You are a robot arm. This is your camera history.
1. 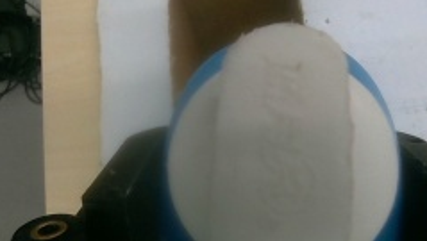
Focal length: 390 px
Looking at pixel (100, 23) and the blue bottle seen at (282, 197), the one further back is pixel (100, 23).
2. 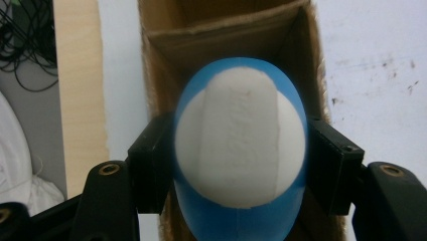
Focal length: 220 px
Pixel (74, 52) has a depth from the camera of 338 millimetres.
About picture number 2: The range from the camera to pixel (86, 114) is 328 millimetres.
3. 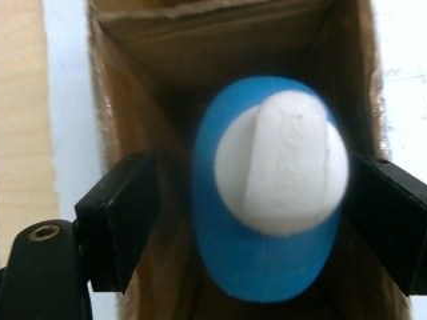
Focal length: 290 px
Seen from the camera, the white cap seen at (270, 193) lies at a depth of 67 millimetres.
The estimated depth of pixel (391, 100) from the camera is 251 millimetres.
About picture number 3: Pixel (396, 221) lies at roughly 71 millimetres from the camera.
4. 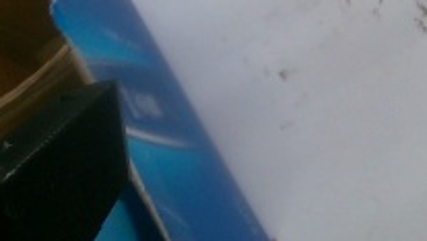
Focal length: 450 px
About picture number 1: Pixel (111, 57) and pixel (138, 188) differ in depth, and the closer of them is pixel (138, 188).
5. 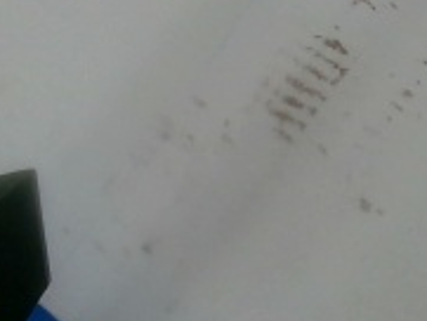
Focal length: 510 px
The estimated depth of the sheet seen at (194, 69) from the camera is 343 millimetres.
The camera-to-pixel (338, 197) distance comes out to 324 millimetres.
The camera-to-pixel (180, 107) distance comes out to 343 millimetres.
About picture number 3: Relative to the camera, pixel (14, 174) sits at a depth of 307 millimetres.
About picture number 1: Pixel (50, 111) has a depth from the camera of 506 millimetres.
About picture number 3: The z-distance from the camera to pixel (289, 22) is 119 millimetres.
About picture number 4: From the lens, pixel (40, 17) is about 367 millimetres away.
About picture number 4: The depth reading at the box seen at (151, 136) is 250 millimetres.
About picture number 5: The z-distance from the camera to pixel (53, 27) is 361 millimetres.
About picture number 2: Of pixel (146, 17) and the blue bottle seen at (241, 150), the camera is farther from pixel (146, 17).
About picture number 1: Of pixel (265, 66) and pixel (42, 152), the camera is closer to pixel (265, 66).
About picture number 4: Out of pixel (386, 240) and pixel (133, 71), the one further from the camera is pixel (386, 240).
